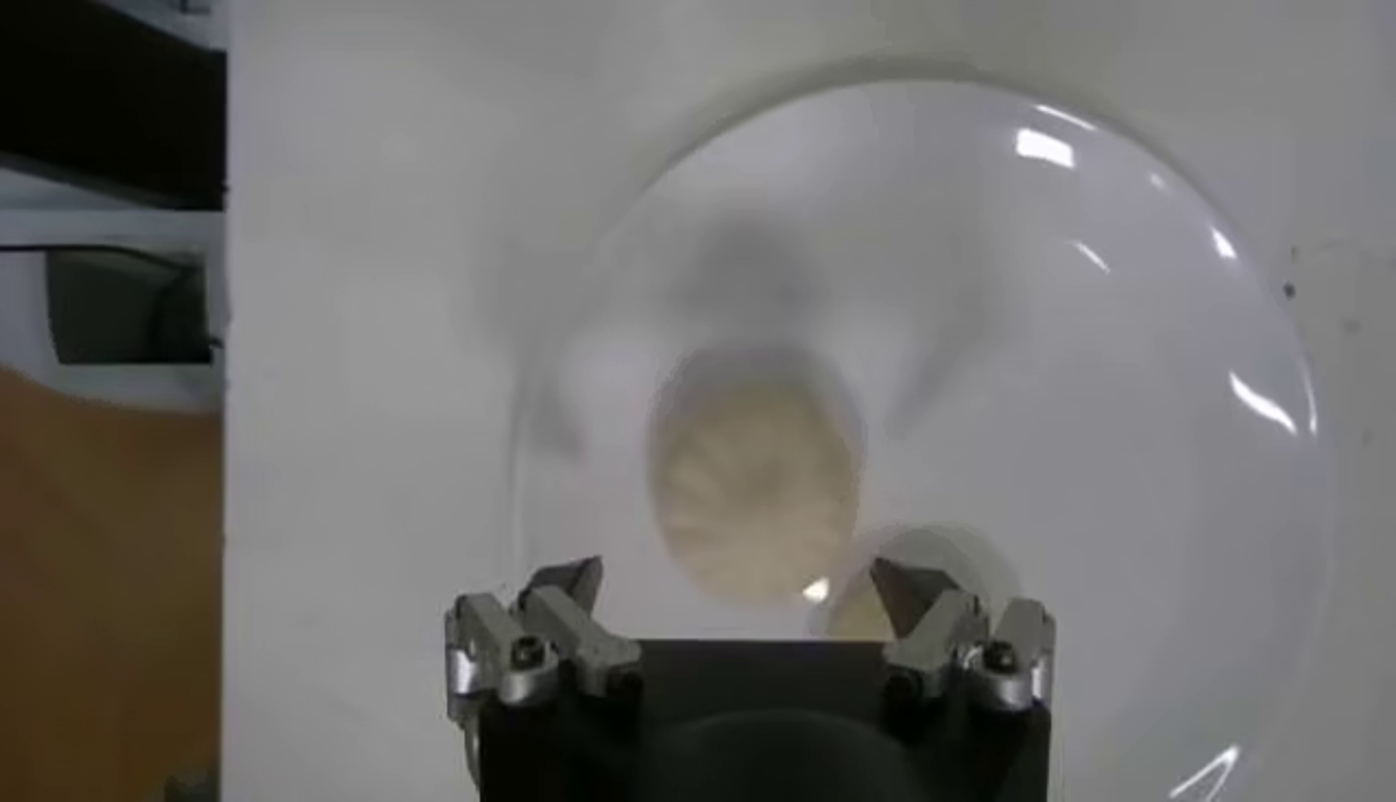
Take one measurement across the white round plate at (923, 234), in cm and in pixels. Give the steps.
Real span ≈ 31.3 cm
Edges: (596, 280), (1327, 550)
Span in the image = sqrt((1327 - 596)^2 + (550 - 280)^2) = 779 px
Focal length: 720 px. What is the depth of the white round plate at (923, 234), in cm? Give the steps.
Distance = focal length * real span / span in the image = 720 * 31.3 / 779 = 28.9 cm
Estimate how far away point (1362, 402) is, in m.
0.29
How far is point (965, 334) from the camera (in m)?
0.28
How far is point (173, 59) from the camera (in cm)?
67.6
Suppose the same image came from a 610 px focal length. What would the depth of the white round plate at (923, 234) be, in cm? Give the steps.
Distance = focal length * real span / span in the image = 610 * 31.3 / 779 = 24.5 cm
